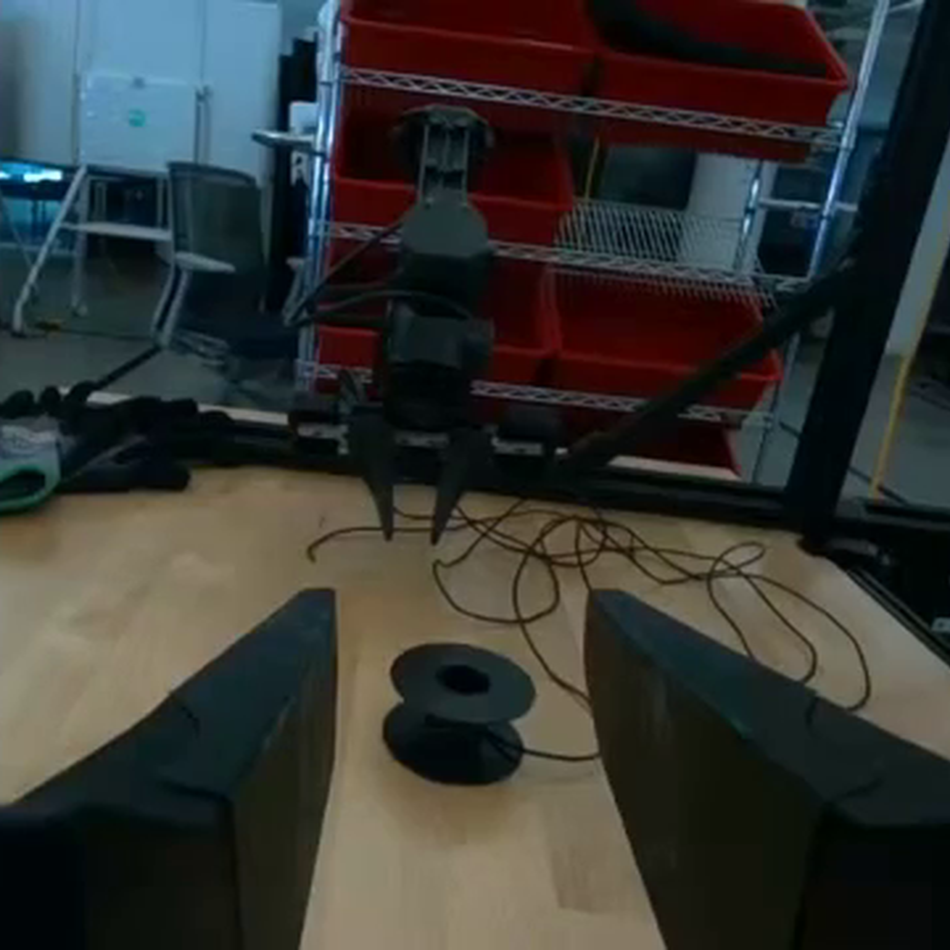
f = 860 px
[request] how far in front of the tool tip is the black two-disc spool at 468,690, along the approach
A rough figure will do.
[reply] around 0.25 meters
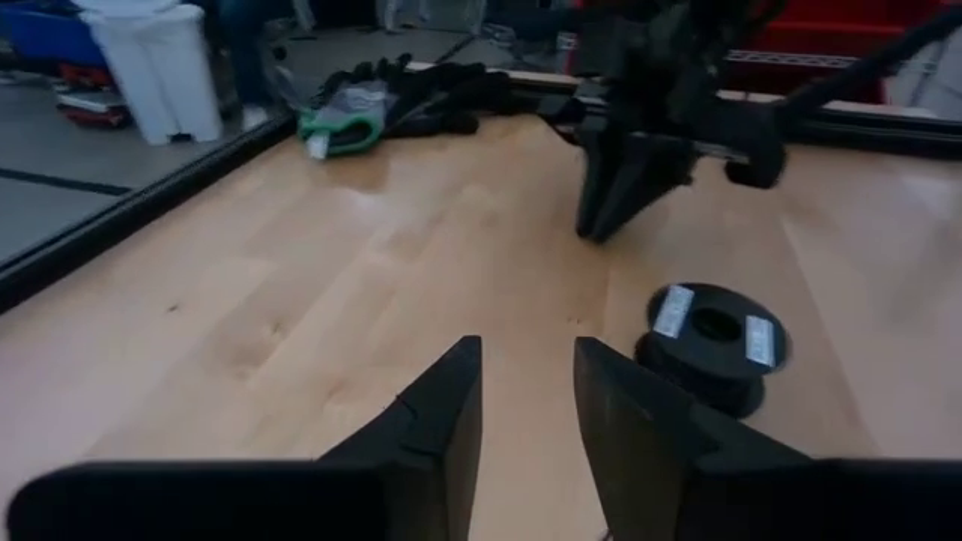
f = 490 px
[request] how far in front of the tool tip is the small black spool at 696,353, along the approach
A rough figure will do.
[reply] around 0.10 meters
